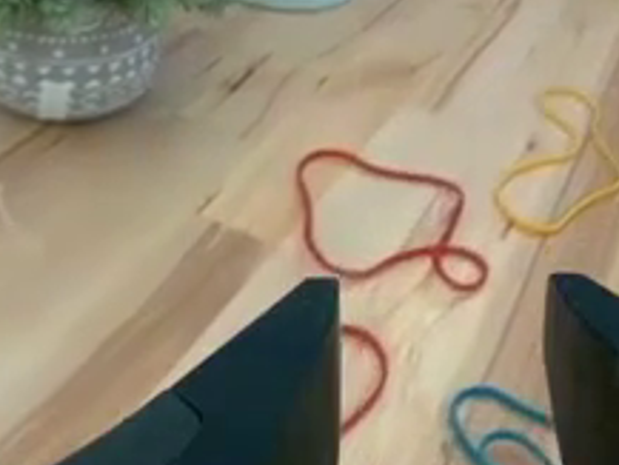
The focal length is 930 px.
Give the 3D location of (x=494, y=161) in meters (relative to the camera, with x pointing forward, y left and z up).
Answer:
(0.462, -0.094, 0.036)

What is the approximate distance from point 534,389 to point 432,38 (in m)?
0.280

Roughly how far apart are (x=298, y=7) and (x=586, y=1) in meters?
0.223

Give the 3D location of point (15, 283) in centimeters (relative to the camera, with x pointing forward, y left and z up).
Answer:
(35.3, 10.8, -1.8)

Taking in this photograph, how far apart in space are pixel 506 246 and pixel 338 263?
0.080 m

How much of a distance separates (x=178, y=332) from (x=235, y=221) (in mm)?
69

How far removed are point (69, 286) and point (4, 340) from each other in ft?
0.113

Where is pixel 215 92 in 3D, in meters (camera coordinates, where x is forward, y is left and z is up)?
(0.478, 0.048, 0.073)

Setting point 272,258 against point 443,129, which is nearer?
point 272,258

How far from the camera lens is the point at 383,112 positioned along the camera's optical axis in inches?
19.10

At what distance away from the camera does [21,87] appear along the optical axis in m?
0.411

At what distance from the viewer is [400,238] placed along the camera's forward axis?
15.89 inches

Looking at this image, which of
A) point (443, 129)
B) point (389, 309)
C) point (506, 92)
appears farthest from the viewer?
point (506, 92)

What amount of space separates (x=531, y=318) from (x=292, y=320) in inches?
11.72

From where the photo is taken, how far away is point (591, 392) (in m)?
0.089

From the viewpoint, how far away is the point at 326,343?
0.291 feet

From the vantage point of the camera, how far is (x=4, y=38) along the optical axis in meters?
0.393

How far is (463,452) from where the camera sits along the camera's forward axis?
318 mm

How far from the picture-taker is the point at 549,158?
470 millimetres

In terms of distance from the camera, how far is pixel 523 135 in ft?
1.593

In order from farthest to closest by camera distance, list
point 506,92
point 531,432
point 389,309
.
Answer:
point 506,92 > point 389,309 > point 531,432

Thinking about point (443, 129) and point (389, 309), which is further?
point (443, 129)

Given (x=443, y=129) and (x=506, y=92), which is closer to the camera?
(x=443, y=129)
